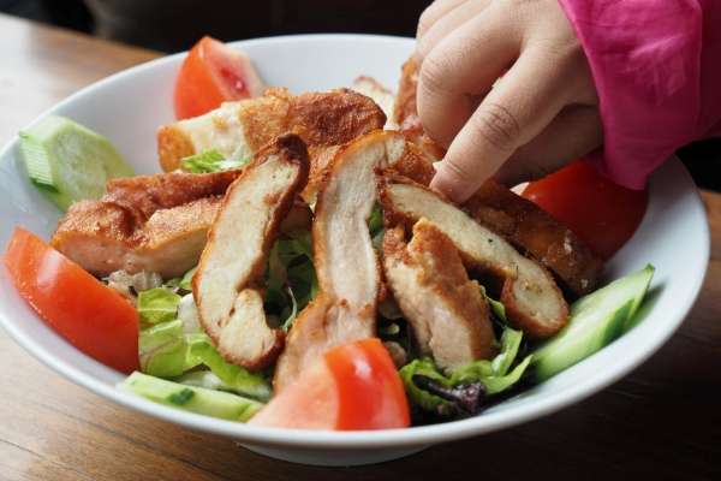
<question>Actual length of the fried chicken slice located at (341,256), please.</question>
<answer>104 millimeters</answer>
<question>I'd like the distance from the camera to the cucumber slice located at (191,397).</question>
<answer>499 millimeters</answer>
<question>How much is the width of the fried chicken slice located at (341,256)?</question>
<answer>26 millimeters</answer>
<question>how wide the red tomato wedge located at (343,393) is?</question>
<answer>28 millimeters</answer>
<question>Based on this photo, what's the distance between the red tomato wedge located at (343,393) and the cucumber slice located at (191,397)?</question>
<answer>58 millimeters</answer>
